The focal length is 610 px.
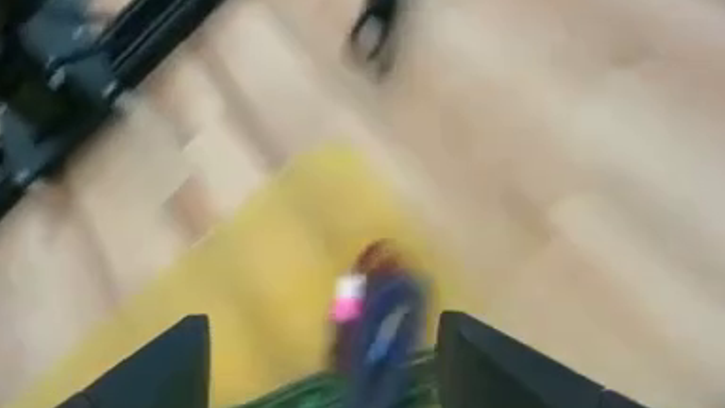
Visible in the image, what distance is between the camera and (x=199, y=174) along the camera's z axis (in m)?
0.43

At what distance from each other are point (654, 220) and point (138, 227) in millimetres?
323

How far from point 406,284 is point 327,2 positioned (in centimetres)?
26.7

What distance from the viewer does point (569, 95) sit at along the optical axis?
34.2 cm

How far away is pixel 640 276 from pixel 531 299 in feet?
0.15

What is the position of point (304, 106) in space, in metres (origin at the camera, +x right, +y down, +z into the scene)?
(-0.040, -0.065, 0.416)

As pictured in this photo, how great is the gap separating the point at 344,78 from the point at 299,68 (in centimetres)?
4.1

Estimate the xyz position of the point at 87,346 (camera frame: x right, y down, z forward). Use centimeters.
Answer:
(-19.0, 9.9, 39.8)

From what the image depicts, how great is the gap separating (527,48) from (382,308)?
188mm

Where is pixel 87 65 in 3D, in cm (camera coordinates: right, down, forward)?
(-23.2, -11.8, 49.4)

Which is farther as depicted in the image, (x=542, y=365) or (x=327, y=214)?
(x=327, y=214)

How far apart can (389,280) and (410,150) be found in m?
0.12

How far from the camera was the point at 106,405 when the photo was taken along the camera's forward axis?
0.07 m

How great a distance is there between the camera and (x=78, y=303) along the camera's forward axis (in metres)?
0.42

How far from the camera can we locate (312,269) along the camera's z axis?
0.35 meters

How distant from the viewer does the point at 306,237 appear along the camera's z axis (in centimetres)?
36.7

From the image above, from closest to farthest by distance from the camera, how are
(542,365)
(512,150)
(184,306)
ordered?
(542,365)
(512,150)
(184,306)

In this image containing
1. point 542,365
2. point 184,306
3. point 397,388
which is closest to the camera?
point 542,365

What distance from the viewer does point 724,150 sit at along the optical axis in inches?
11.78

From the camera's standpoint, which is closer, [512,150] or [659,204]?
[659,204]

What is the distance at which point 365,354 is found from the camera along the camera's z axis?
259 millimetres

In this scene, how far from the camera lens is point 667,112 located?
31.7 cm

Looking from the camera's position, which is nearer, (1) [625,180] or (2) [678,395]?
(2) [678,395]
